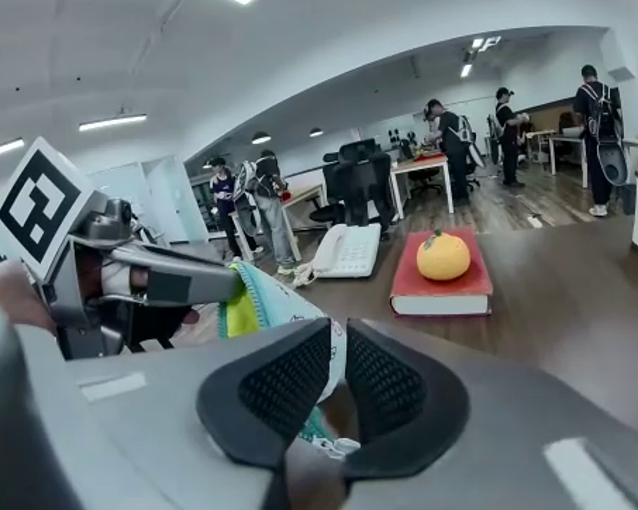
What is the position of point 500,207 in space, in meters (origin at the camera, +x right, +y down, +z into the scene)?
(2.295, -0.520, 2.066)

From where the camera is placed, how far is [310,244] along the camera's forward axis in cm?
303.7

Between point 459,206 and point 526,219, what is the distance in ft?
3.233

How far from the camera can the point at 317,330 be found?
100 millimetres

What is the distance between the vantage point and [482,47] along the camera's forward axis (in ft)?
6.995

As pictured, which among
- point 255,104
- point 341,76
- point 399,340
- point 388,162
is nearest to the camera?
point 399,340

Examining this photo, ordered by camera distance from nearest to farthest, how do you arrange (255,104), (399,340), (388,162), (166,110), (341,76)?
(399,340)
(388,162)
(341,76)
(255,104)
(166,110)

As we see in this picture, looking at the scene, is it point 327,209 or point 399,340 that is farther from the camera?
point 327,209

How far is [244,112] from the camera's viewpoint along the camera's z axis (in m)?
2.959

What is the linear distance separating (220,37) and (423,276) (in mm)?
4218

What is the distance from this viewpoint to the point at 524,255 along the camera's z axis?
0.356 m

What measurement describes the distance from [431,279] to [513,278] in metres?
0.179

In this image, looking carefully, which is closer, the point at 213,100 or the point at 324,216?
the point at 324,216

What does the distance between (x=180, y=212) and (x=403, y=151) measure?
5.211 meters

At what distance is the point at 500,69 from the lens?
278.2cm

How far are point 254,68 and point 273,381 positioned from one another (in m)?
3.809

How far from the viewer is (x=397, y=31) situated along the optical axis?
1.516 m

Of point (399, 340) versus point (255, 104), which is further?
point (255, 104)

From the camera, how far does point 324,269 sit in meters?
0.565

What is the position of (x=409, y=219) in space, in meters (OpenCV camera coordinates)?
(1.247, -0.477, 2.728)

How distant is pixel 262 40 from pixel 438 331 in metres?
3.800

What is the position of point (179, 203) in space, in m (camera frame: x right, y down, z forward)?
(-3.423, -1.129, 4.654)

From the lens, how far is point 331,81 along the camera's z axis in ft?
7.363
